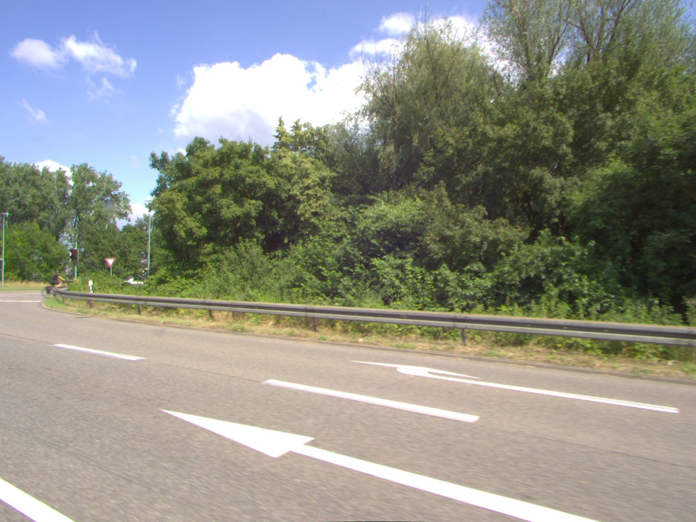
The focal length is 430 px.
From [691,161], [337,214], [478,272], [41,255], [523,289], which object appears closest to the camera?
[691,161]

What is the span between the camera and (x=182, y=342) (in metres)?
9.92

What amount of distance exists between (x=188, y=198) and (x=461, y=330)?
2238 cm

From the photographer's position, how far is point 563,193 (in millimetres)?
13138

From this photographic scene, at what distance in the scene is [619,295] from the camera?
1010 centimetres

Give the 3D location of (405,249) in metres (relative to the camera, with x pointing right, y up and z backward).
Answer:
(1.96, 0.39, -14.44)

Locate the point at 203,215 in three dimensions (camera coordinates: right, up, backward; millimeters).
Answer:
(-9042, 2769, -27547)

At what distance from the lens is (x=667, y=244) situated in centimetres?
953

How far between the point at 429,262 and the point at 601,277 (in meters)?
5.19

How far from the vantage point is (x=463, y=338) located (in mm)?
8897

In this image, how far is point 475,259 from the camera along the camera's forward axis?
12.9 metres

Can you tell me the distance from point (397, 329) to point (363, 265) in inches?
169

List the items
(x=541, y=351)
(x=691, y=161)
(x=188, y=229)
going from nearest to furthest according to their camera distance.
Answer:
(x=541, y=351), (x=691, y=161), (x=188, y=229)

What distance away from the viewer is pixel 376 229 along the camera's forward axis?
14.8m

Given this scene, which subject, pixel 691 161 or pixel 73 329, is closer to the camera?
pixel 691 161

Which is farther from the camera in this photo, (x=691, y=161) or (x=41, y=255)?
(x=41, y=255)

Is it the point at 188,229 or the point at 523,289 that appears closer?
the point at 523,289

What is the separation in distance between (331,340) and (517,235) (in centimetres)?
612

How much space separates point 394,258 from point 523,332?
645cm

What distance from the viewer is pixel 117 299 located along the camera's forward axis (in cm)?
1653

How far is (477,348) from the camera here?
28.3 feet

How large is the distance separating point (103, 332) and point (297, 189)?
18.4 metres

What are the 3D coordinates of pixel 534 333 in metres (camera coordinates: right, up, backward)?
(3.56, -1.33, -7.91)
